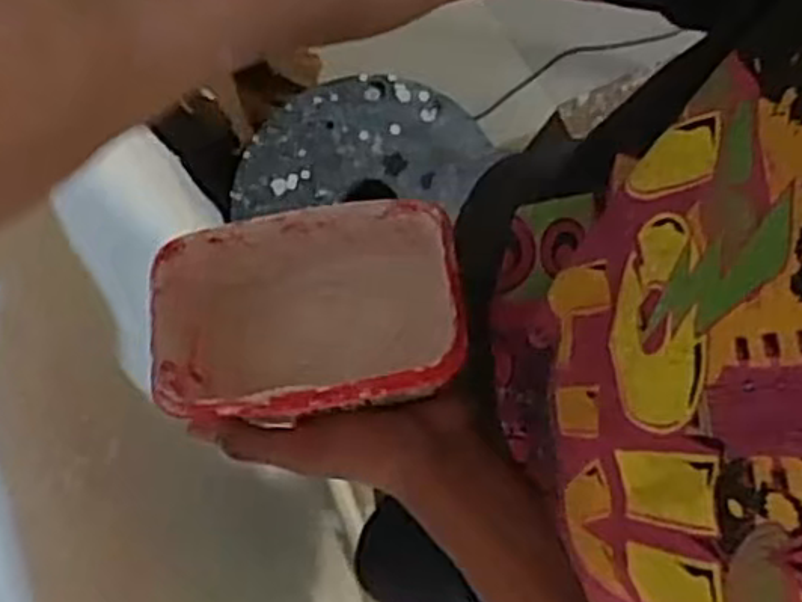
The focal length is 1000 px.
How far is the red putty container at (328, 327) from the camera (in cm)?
52.1
